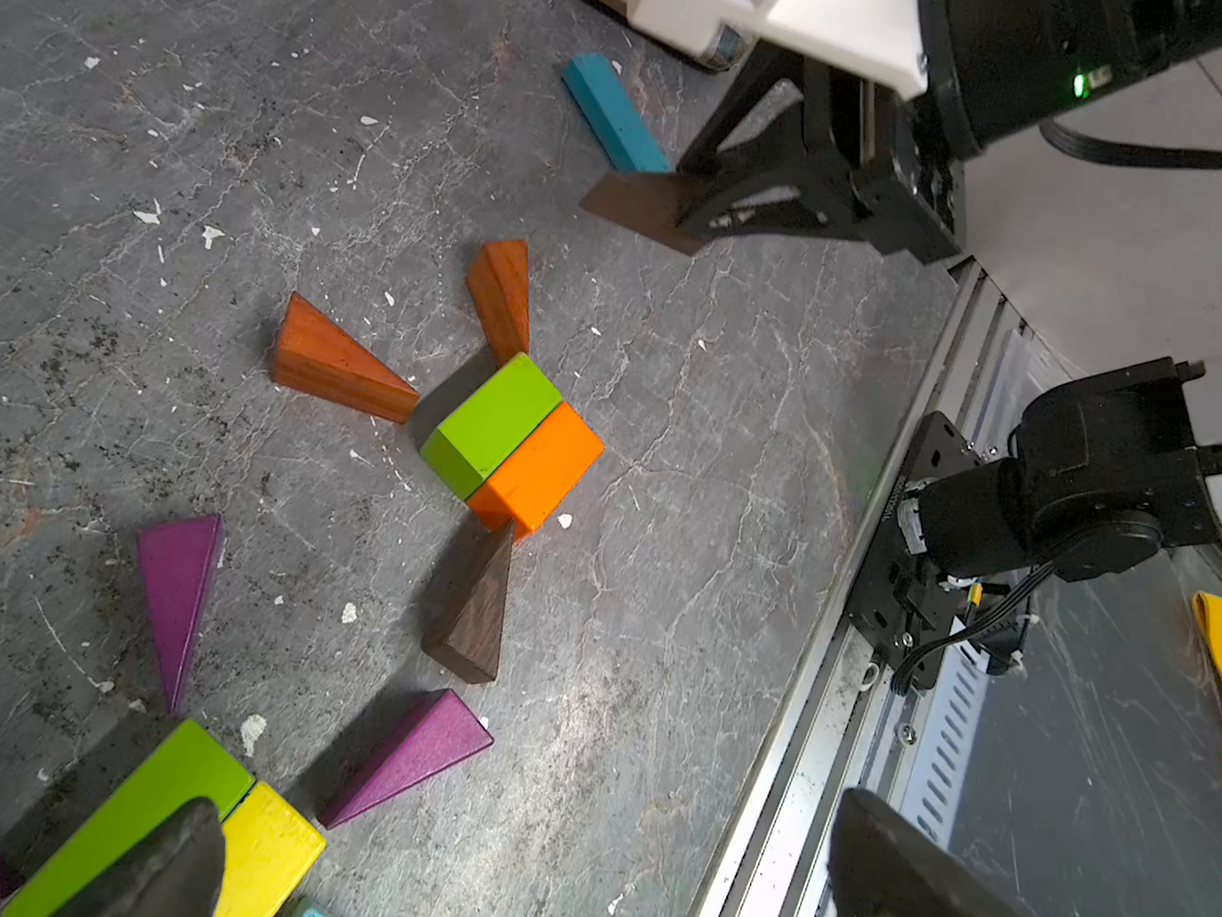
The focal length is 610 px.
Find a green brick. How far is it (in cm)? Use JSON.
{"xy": [484, 431], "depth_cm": 26.6}
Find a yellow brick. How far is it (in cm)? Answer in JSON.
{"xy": [276, 843], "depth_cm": 19.1}
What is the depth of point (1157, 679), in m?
0.494
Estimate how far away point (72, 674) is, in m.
0.205
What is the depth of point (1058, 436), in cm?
31.6
